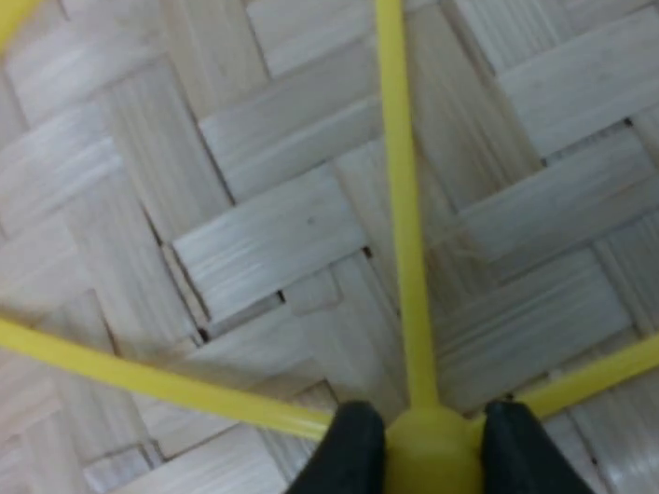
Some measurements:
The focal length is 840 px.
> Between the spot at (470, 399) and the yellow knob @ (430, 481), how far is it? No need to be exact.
2cm
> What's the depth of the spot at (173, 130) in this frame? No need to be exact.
13cm
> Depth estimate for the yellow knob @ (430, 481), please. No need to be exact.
11cm
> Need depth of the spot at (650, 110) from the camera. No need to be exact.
12cm
